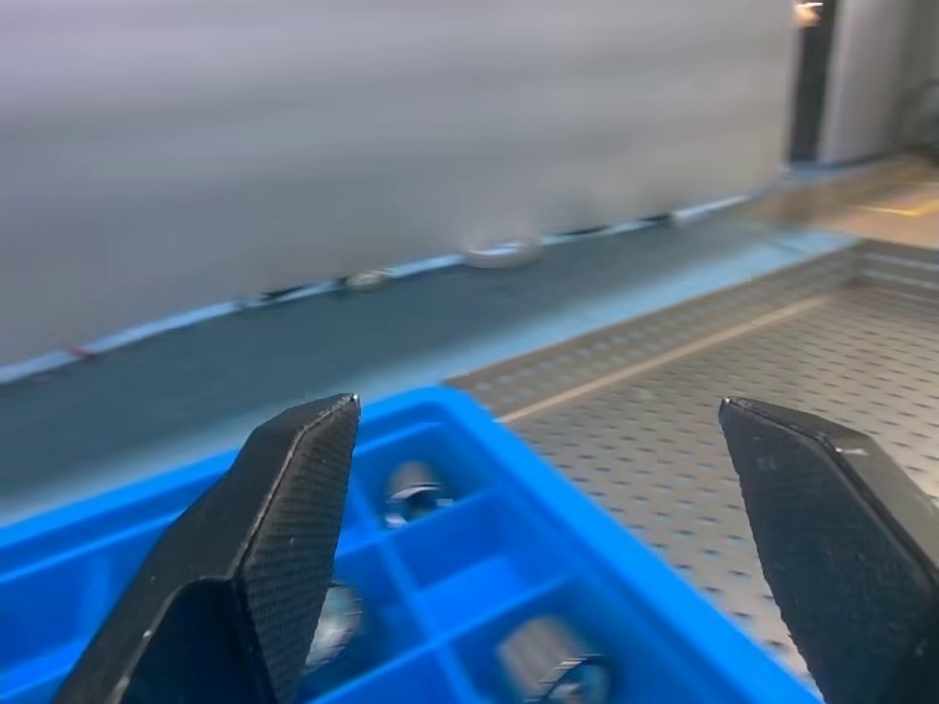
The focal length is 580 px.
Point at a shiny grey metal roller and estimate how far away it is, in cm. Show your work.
Position in the image: (552, 668)
Opposite edges: (501, 660), (608, 660)
Size in pixels = 608 - 501 = 107 px
Physical size ≈ 3.3 cm
Distance from the camera = focal length × physical size / size in pixels = 580 × 3.3 / 107 = 17.9 cm
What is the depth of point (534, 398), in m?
0.376
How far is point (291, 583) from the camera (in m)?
0.071
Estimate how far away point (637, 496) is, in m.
0.288
